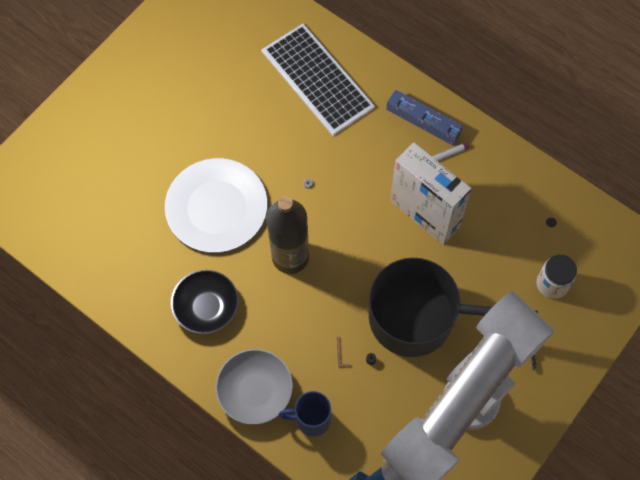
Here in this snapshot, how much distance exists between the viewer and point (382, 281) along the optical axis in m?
2.422

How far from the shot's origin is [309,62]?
8.755 feet

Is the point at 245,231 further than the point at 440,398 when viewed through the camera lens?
Yes

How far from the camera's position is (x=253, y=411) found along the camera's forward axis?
2.352m

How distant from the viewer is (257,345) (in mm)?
2414

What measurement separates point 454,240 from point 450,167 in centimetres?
19.0

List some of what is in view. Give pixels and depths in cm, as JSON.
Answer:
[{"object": "keyboard", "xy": [318, 79], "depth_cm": 265.0}, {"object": "box", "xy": [424, 117], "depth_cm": 258.1}]

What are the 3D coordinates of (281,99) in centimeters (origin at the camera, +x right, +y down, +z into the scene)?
(-9.6, -34.9, 265.0)

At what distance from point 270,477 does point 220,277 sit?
36.86 inches

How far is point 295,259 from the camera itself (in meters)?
2.396

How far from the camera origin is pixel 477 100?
3609mm

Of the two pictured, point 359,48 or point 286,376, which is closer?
point 286,376

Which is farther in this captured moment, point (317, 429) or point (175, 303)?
point (175, 303)

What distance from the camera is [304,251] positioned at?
2.391 m

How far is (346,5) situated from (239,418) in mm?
1899

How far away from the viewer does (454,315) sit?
2389 millimetres

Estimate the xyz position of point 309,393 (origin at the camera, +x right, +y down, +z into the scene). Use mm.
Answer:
(-22, 328, 2277)

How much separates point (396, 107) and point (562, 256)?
550 mm
